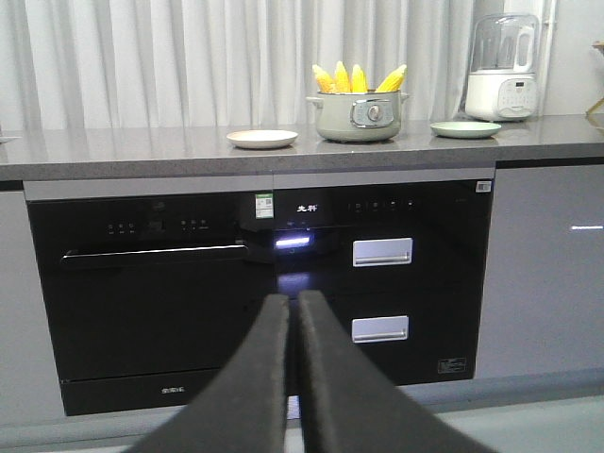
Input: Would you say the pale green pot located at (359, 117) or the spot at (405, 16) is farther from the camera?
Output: spot at (405, 16)
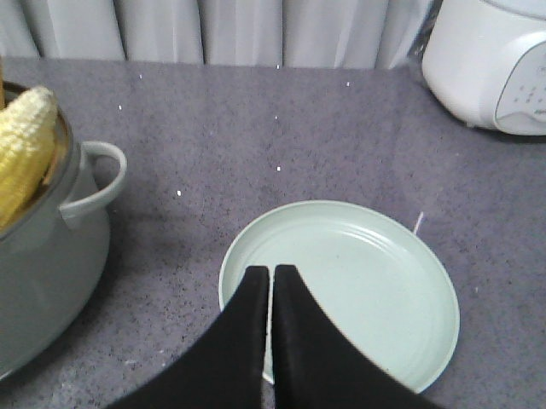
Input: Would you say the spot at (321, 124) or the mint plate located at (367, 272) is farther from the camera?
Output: spot at (321, 124)
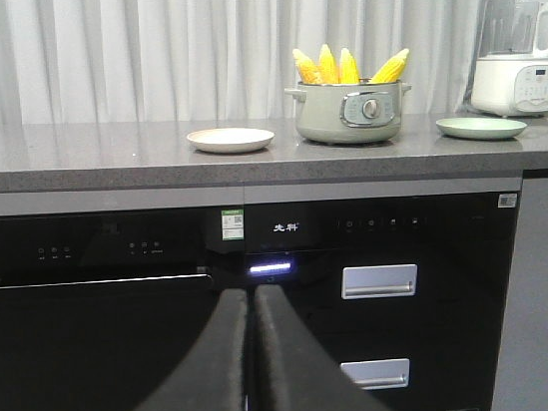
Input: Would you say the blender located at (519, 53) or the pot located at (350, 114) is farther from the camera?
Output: blender
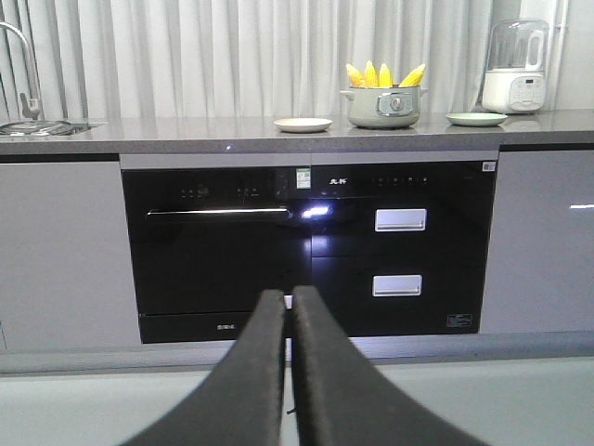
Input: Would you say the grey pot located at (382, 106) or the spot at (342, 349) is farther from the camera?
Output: grey pot located at (382, 106)
